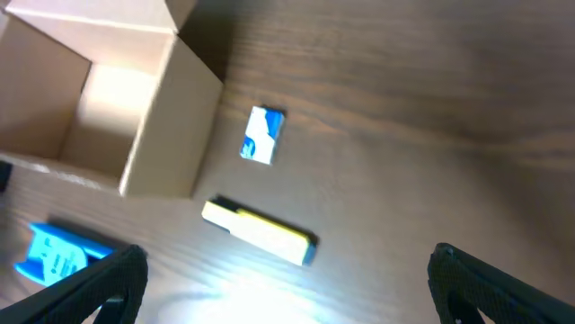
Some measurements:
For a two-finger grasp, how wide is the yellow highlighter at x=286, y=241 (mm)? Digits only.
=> 27
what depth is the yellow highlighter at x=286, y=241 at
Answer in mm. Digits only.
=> 273
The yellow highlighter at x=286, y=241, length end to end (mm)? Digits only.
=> 117
